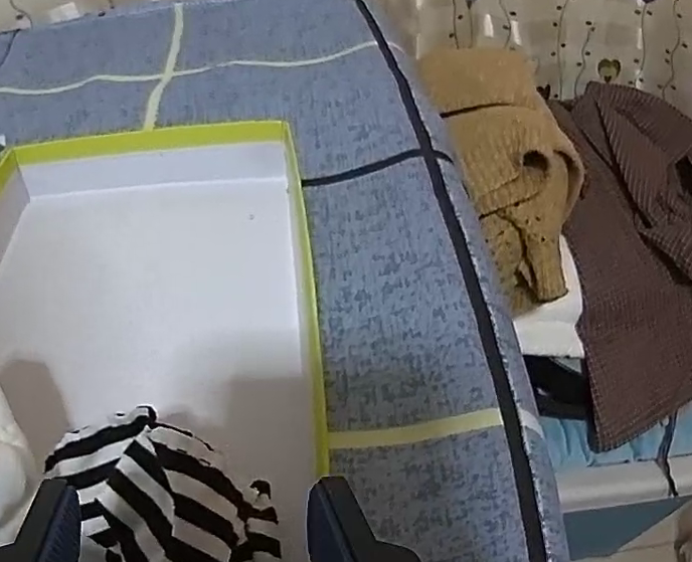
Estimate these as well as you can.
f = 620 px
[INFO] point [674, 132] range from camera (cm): 73.5
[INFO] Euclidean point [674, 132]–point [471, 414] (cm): 70.5
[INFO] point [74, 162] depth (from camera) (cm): 30.5
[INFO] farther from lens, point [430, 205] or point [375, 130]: point [375, 130]
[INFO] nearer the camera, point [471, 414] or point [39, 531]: point [39, 531]
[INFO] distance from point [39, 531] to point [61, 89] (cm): 41.8
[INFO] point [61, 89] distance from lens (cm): 42.1
